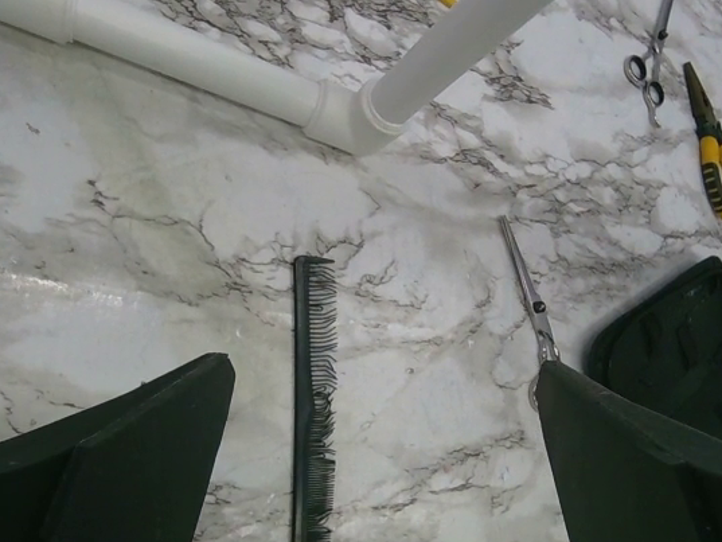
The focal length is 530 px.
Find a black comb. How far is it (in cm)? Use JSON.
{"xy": [315, 340], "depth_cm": 30.2}
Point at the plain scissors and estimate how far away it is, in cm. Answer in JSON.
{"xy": [635, 65], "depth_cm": 49.0}
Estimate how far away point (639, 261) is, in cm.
46.1
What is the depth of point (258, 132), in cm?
30.0
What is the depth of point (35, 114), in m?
0.246
